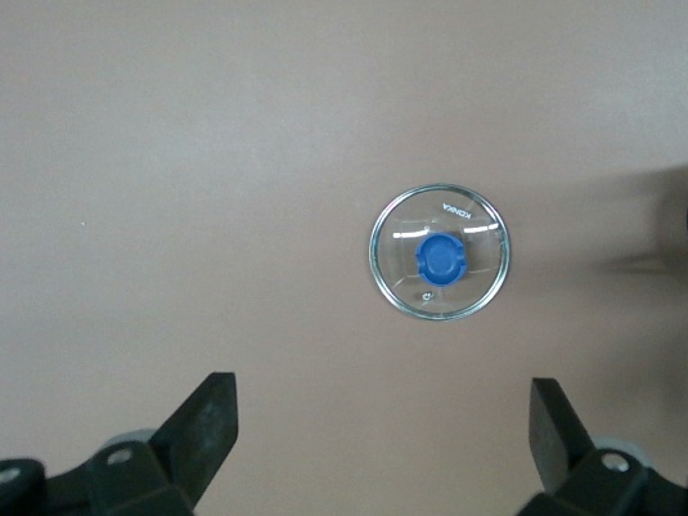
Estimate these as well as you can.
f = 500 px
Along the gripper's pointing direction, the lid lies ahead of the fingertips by 40.6 cm.
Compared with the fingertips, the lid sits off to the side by 3.8 cm to the right.
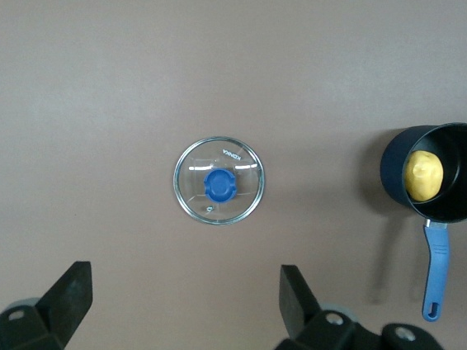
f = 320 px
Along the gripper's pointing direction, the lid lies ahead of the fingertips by 40.0 cm.
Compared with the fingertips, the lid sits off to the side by 3.2 cm to the right.
